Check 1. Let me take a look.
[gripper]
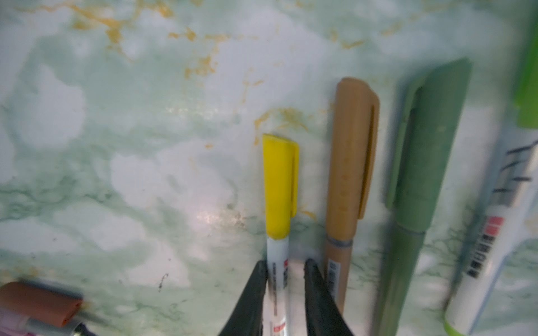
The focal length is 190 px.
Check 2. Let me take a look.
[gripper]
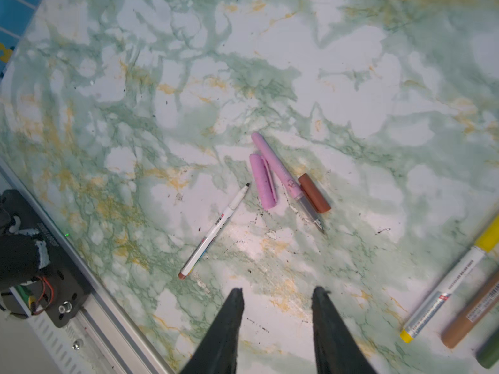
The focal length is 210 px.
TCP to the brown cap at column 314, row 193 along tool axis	0.12m
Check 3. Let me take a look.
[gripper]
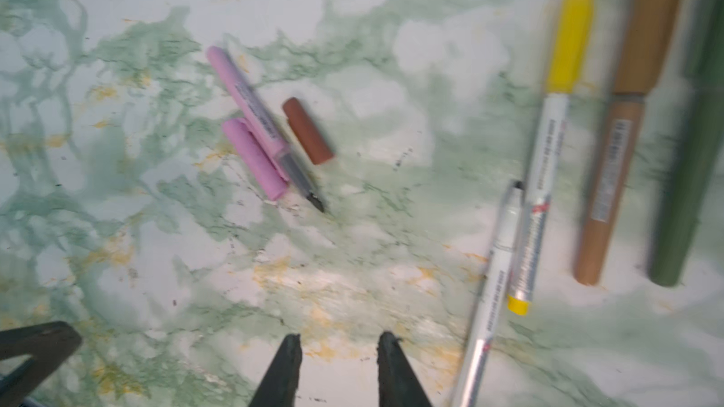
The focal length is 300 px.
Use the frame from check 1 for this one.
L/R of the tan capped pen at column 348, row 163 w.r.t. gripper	Right
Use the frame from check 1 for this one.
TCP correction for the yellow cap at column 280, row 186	Left by 0.00m, then up by 0.05m
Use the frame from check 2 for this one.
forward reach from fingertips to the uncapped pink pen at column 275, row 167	0.14m
